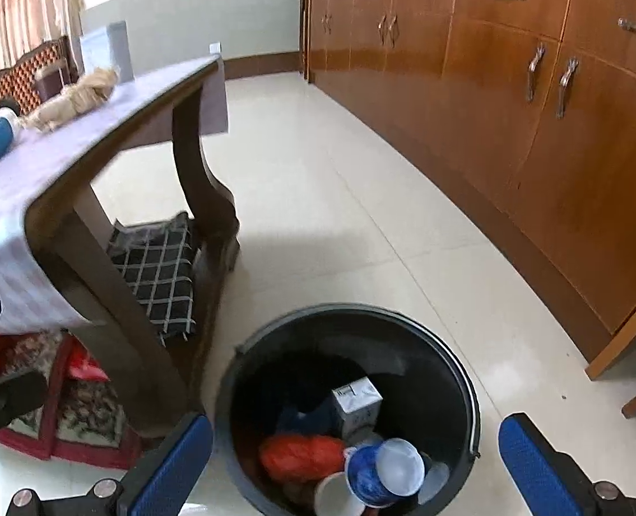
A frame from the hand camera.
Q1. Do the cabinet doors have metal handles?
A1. Yes, they do.

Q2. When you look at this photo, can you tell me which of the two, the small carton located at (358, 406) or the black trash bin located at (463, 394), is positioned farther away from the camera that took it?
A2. The small carton.

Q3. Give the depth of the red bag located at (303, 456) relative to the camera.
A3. 0.344m.

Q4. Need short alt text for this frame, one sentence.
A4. A black bucket holding cups and other discarded-looking items sits on a tiled floor between a table and wooden cabinets.

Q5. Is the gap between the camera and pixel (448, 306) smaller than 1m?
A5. Yep.

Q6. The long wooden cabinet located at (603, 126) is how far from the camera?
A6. 0.423m.

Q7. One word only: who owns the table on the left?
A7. Unknown

